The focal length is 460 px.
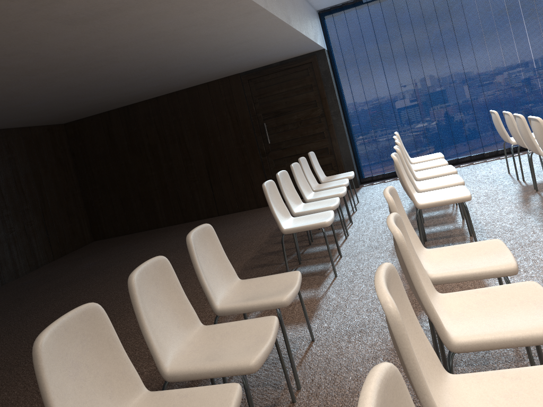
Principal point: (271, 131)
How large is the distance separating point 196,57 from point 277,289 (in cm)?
379

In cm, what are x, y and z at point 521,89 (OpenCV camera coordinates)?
(399, -68, 742)

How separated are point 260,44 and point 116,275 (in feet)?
11.6

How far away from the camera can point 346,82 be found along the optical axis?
8124 millimetres

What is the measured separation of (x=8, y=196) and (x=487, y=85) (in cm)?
807

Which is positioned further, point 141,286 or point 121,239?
point 121,239

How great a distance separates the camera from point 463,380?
1440 mm

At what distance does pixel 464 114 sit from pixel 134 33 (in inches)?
224

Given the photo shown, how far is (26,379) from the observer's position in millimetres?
3450

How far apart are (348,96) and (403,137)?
117 centimetres

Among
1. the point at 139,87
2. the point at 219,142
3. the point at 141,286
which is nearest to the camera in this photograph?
the point at 141,286

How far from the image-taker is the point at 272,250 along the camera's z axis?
17.5 ft

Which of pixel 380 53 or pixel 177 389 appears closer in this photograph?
pixel 177 389

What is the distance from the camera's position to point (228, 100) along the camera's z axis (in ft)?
27.7

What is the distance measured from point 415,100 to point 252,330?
6361mm

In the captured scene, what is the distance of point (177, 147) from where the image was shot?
8770mm

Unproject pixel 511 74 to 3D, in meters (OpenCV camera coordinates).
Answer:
(3.83, -0.91, 7.43)

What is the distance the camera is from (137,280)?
208cm

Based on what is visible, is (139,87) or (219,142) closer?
(139,87)

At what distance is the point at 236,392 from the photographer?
1.70 m

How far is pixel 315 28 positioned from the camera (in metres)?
7.43

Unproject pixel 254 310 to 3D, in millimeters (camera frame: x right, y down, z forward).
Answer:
(-91, 972, 2521)

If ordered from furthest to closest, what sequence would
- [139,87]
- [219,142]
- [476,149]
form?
[219,142], [476,149], [139,87]
